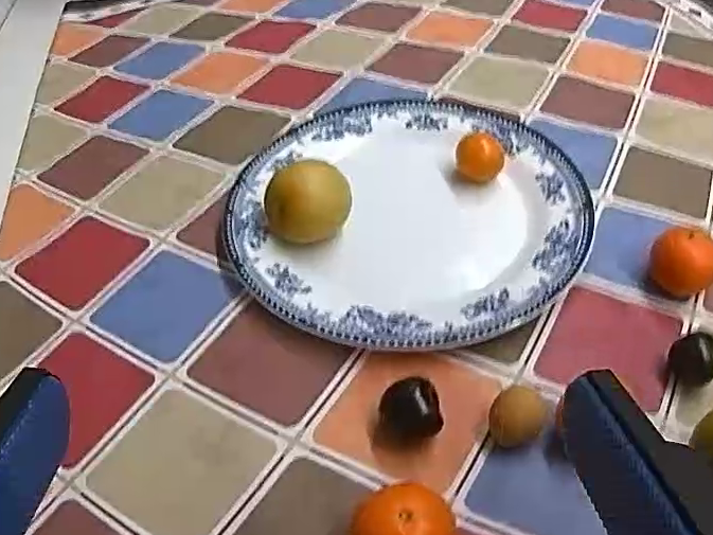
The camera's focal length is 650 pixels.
With respect to the small brownish fruit located at <517, 415>, where is the small orange located at <480, 156> in depth from the camera: closer or farther?
farther

Please say whether the plate located at <557, 209> appears left or right of the dark plum in the photo.
right

Is the width of the yellow-green pear over 9.6 centimetres? (Y/N)
N

To get to the yellow-green pear in this view, which way must the small brownish fruit located at <517, 415> slide, left or right?
left

Express, in the camera's frame, the shift needed to bring the small orange located at <480, 156> to the location of the plate located at <557, 209>: left/right, up/down, forward/back. (in cm) No need to be exact. Use signs: + is right and down and forward.
+4, +3, -2

The dark plum is staying where it is; to get the small orange located at <480, 156> there, must it go farther from the camera or closer to it?
closer

